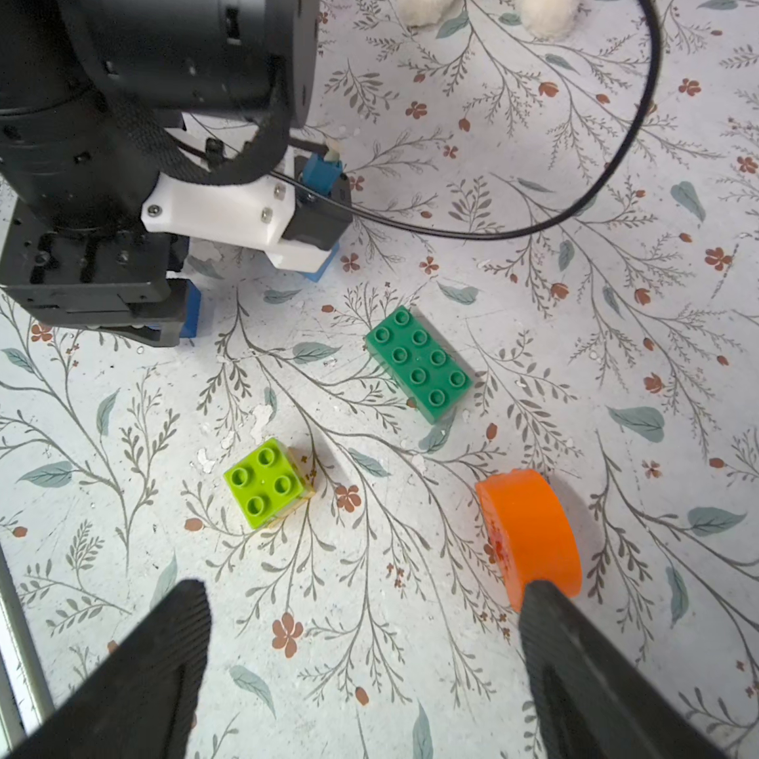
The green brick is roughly three centimetres across.
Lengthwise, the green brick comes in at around six centimetres.
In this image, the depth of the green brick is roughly twenty-six centimetres.
